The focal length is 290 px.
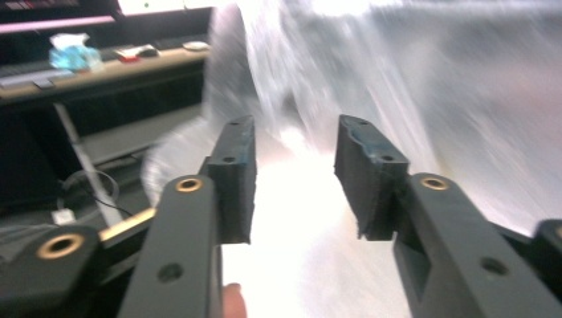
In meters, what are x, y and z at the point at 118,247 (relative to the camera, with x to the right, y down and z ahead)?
(-0.039, 0.021, 0.068)

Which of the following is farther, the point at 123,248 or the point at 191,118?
the point at 191,118

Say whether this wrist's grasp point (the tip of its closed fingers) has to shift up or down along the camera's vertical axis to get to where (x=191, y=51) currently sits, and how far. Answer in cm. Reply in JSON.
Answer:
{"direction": "up", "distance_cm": 48.3}

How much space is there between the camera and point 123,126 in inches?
59.98

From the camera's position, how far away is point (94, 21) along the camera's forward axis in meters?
1.253

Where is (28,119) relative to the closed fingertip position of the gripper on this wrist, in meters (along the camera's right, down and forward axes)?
(-1.169, -0.177, 1.206)

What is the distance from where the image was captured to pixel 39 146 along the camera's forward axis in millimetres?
1370

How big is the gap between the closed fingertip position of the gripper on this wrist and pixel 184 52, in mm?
1332

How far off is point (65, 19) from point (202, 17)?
1.946ft

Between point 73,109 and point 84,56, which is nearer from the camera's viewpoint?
point 84,56

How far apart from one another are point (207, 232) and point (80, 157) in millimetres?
1628

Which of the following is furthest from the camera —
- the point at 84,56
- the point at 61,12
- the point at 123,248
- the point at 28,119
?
the point at 28,119

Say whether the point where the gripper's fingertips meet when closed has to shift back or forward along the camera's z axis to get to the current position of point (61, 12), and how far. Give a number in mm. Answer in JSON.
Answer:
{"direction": "forward", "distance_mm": 1064}

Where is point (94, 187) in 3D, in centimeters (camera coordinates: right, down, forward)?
(-95.6, 14.4, 146.3)

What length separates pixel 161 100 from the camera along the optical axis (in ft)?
5.334

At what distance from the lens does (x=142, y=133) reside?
1.597 metres

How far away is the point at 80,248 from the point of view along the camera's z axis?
0.059m

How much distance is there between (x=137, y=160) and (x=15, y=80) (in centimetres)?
102.9

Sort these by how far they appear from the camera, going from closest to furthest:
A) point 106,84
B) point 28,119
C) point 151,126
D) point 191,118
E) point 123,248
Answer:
point 123,248 < point 106,84 < point 28,119 < point 151,126 < point 191,118

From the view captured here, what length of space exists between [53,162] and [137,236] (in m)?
1.749

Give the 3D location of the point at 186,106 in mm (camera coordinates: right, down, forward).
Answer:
(-576, -319, 1737)

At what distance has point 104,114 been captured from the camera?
1.449 meters

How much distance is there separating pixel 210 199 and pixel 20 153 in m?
1.762

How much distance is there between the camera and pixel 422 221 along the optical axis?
6.4 cm

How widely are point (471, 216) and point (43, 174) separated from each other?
1838mm

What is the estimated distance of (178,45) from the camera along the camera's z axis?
4.444ft

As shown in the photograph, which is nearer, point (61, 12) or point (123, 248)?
point (123, 248)
